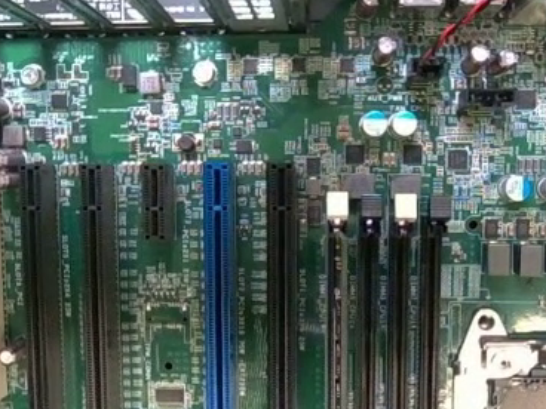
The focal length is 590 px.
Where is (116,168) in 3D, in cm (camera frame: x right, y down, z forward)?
(-5.3, -1.2, 20.1)

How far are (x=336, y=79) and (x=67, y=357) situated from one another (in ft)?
0.435

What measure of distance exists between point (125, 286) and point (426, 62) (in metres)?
0.123

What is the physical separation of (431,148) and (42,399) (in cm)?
15.6

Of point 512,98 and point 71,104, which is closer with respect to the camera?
point 512,98

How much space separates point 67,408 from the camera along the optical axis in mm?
205

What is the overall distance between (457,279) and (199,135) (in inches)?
3.90

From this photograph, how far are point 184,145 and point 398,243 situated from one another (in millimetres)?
78

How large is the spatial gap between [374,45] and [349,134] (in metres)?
0.029

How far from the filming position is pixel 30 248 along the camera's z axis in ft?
0.636

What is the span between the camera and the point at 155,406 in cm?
20.3

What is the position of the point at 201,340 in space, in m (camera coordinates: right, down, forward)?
(-0.025, 0.047, 0.201)

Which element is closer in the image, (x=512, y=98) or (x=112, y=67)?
(x=512, y=98)

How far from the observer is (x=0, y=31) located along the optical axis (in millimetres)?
202

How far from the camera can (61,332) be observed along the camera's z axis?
203 mm

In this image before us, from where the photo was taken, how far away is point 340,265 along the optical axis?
19.4cm

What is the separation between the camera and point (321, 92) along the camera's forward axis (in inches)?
7.65

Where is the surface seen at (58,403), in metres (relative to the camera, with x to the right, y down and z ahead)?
(-0.074, 0.069, 0.200)

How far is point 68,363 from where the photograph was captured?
204mm

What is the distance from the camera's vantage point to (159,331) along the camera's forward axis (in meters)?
0.202
